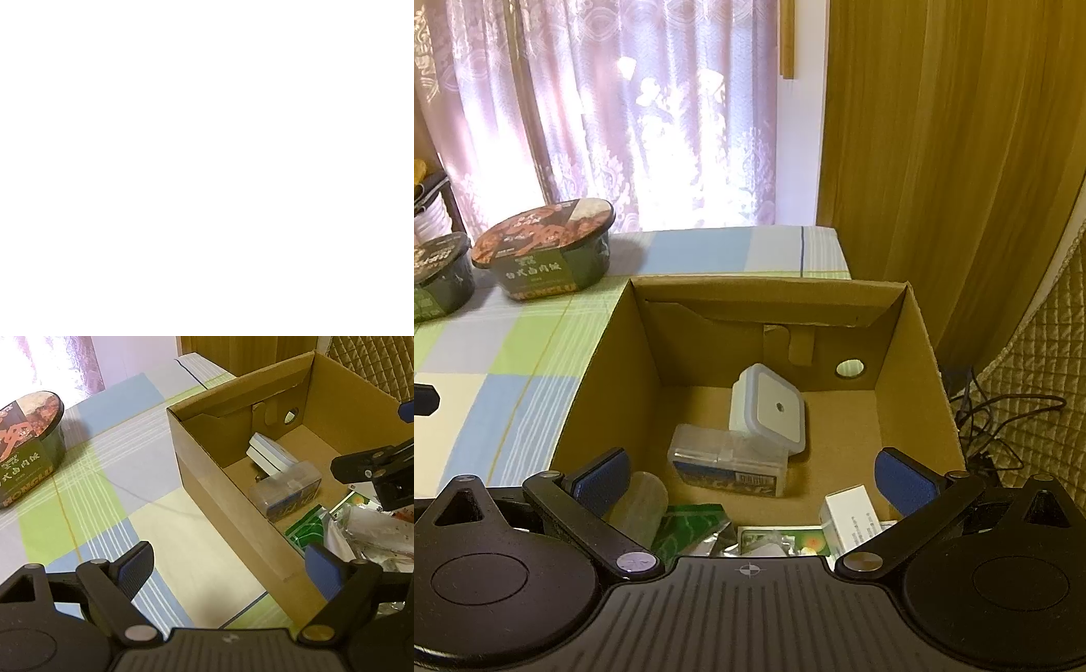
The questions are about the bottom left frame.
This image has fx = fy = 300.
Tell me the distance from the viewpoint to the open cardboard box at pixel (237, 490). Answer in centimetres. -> 21.7 centimetres
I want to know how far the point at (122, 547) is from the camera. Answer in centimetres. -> 34.1 centimetres
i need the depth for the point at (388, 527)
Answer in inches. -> 10.4 inches
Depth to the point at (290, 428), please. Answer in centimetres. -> 41.7 centimetres
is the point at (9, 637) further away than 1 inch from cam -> yes
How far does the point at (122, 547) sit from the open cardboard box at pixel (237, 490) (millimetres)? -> 183 millimetres
